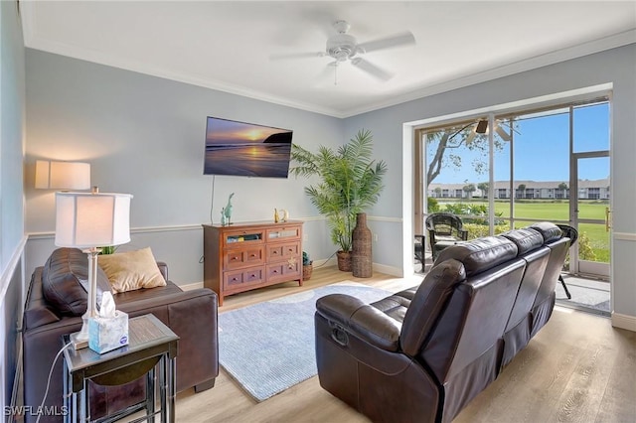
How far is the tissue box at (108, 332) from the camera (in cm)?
133.4
